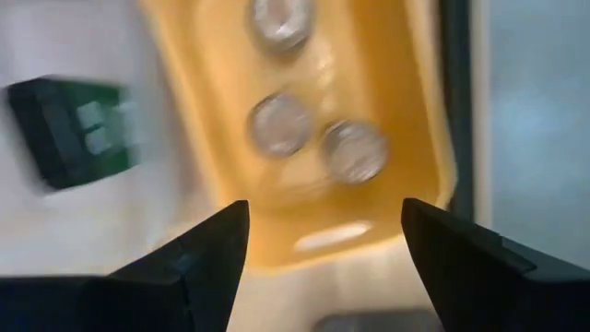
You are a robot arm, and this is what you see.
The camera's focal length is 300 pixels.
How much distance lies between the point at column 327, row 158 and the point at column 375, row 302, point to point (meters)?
Best guess: 0.156 m.

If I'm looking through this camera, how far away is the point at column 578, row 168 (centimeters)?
I'd estimate 24.6 cm.

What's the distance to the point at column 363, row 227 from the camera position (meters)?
Depth: 0.201 m.

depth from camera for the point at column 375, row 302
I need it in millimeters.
Depth: 265 mm.

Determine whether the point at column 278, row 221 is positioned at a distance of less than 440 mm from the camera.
Yes.

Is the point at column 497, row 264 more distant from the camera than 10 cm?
No.

